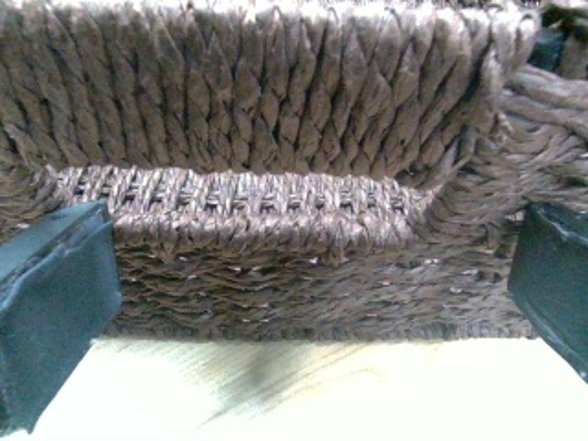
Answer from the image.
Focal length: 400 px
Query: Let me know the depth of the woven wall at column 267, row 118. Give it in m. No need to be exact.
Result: I'd say 0.06 metres.
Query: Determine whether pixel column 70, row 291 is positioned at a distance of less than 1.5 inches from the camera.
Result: no
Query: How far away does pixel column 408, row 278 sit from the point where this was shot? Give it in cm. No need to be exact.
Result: Somewhere near 11 centimetres.
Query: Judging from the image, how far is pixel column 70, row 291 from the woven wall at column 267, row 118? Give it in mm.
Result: Just about 48 millimetres.
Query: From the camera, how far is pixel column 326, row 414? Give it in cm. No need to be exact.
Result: Around 14 centimetres.
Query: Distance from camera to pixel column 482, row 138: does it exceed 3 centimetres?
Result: yes
